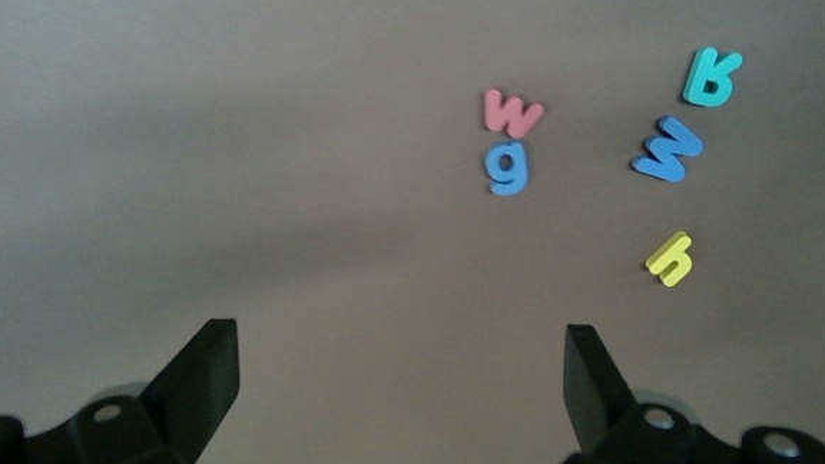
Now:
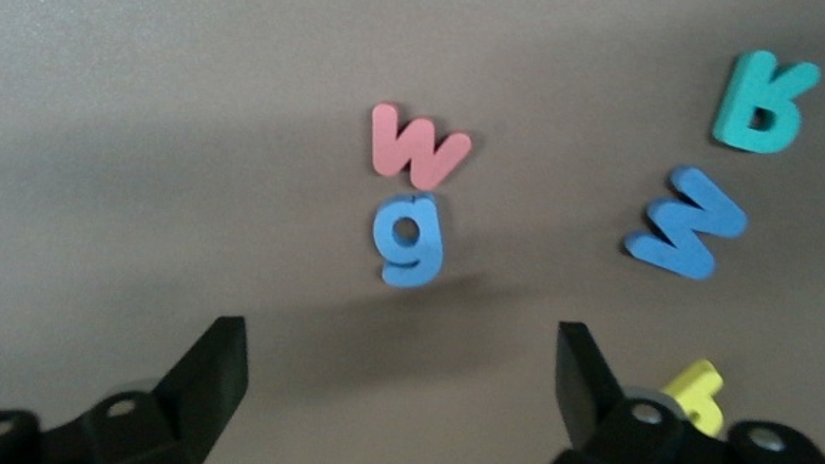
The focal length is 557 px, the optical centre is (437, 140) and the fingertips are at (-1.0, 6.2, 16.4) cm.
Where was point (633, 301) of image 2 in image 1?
[638, 197]
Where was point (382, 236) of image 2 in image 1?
[491, 166]
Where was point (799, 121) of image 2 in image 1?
[732, 87]
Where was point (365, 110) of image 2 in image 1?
[479, 92]
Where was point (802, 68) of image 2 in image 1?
[733, 56]
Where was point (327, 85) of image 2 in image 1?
[456, 79]
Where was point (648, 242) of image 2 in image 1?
[646, 161]
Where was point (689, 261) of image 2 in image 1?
[670, 171]
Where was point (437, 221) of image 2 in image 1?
[524, 155]
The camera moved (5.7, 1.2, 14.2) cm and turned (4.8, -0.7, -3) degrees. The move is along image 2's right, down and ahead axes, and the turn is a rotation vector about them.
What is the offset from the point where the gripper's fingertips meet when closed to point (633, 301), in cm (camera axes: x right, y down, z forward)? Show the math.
In image 1: (638, 197)
Lens distortion: small
Corrected for the turn = (638, 197) rotated by (-4.8, 0.7, 3) degrees = (644, 256)
Shift in y = 256 - 301 = -45 px
Pixels from centre = 256 - 140 = 116 px
Depth = (focal length × move down - pixels from centre × move ahead) / shift = (557 × 1.2 - 116 × 14.2) / (-45) = (668.4 - 1647.2) / (-45) = -978.8 / (-45) = 21.8 cm
Right of the camera = (x - centre x) × depth / focal length = (633 - 437) × 21.8 / 557 = 7.7 cm
Down from the camera = (y - centre y) × depth / focal length = (301 - 140) × 21.8 / 557 = 6.3 cm
From the fingertips = (right, down, depth) - fingertips = (7.7, 6.3, 21.8) - (-1.0, 6.2, 16.4) = (8.7, 0.1, 5.4) cm
Between the fingers? no
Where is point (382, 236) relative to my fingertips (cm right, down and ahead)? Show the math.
In image 1: (491, 166)
Lens distortion: small
Corrected for the turn = (491, 166) rotated by (-4.8, 0.7, 3) degrees = (496, 216)
Shift in x = 496 - 382 = 114 px
Pixels from centre = 496 - 437 = 59 px
Depth = (focal length × move right - pixels from centre × move ahead) / shift = (557 × 5.7 - 59 × 14.2) / 114 = (3174.9 - 837.8) / 114 = 2337.1 / 114 = 20.5 cm
Right of the camera = (x - centre x) × depth / focal length = (382 - 437) × 20.5 / 557 = -2.0 cm
Down from the camera = (y - centre y) × depth / focal length = (236 - 140) × 20.5 / 557 = 3.5 cm
From the fingertips = (right, down, depth) - fingertips = (-2.0, 3.5, 20.5) - (-1.0, 6.2, 16.4) = (-1.0, -2.7, 4.1) cm
Between the fingers? no
